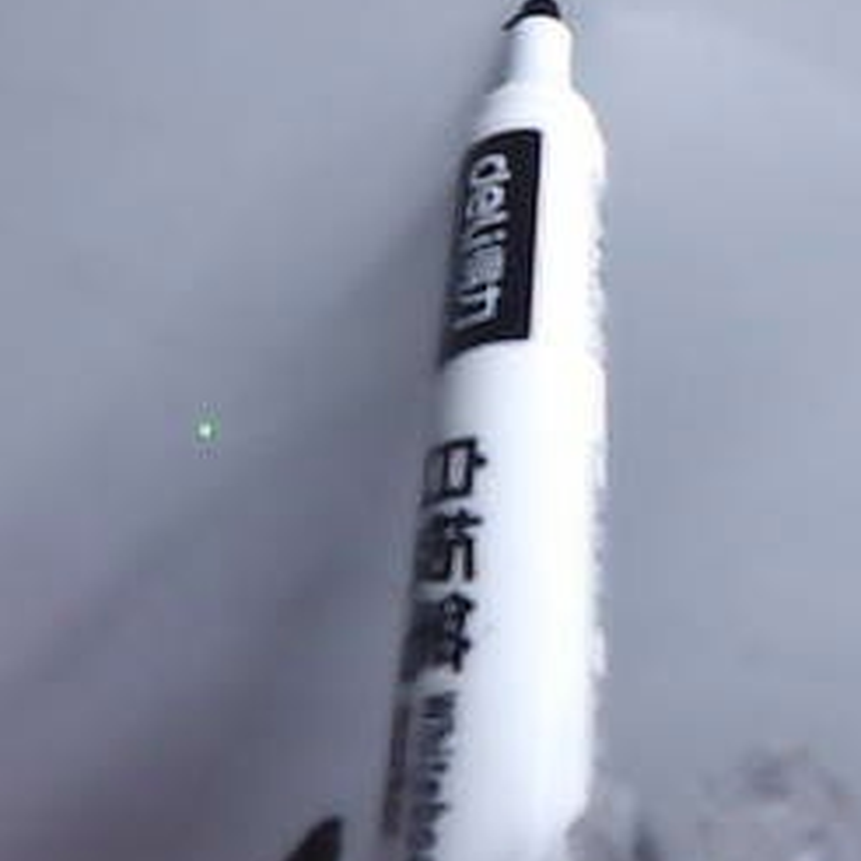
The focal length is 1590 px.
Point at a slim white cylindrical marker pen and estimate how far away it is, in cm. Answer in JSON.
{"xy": [491, 757], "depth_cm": 10.3}
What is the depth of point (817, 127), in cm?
17.5
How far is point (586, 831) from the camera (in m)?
0.101
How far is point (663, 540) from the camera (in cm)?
19.2
